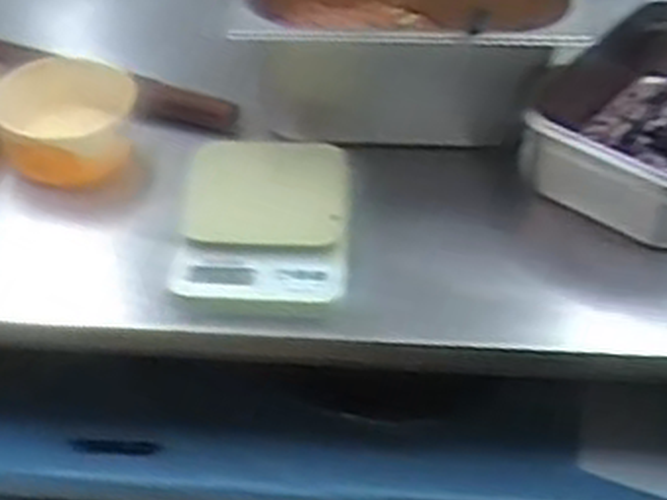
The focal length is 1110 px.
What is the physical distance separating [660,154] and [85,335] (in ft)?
1.791

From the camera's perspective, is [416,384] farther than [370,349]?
Yes

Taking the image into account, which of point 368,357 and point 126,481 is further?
point 126,481

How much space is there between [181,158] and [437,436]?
0.360m

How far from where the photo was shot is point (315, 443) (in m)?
1.088

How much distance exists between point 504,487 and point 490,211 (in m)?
0.266

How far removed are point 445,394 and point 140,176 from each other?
0.347m

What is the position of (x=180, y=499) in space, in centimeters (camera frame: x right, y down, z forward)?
(-15.0, 24.4, 108.9)

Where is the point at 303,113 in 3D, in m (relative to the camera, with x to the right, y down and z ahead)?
(-0.028, -0.129, 1.049)

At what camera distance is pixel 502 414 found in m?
1.065

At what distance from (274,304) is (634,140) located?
40.9cm

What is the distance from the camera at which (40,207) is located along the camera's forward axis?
102.2 centimetres

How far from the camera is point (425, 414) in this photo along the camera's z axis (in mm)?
1061

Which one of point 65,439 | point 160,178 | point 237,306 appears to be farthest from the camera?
point 65,439

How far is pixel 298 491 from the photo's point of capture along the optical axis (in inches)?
42.29

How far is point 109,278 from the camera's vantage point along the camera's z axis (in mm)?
942

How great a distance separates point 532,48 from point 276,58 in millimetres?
217

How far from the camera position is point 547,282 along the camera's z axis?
3.170 feet

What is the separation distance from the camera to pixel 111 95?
1.055m

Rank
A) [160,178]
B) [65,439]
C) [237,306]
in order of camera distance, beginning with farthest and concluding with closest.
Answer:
[65,439] → [160,178] → [237,306]

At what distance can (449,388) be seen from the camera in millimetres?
1047

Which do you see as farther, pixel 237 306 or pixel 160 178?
pixel 160 178

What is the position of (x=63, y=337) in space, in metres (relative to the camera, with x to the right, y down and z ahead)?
(-0.225, 0.073, 0.921)
